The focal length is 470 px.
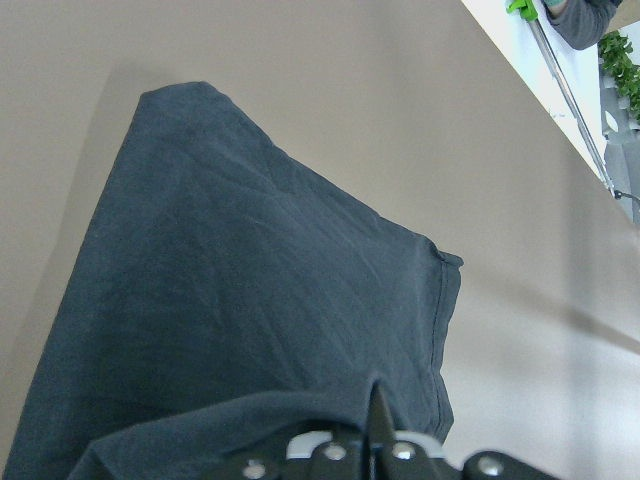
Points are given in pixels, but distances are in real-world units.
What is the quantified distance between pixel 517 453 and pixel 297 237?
15.77 inches

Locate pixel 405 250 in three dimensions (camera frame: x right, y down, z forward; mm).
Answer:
(81, 8, 446)

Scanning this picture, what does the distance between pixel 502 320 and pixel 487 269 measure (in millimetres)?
67

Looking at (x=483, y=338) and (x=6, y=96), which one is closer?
(x=6, y=96)

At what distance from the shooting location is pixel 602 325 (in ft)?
2.871

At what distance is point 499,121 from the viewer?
0.681 meters

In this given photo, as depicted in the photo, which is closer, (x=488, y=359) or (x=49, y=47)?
(x=49, y=47)

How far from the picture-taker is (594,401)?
0.758 metres

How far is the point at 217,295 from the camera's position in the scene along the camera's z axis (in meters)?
0.289

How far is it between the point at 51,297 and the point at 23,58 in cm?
12.4

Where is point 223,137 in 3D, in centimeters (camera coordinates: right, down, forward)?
(-6.5, -7.0, 31.2)

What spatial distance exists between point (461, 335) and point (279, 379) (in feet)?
0.860

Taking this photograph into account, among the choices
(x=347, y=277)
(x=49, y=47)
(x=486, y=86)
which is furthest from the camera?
(x=486, y=86)

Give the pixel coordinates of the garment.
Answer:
[250,269]

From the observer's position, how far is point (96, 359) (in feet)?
0.782

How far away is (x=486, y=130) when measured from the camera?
25.44 inches

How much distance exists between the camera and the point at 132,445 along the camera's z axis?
170 millimetres

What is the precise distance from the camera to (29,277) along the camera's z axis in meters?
0.220
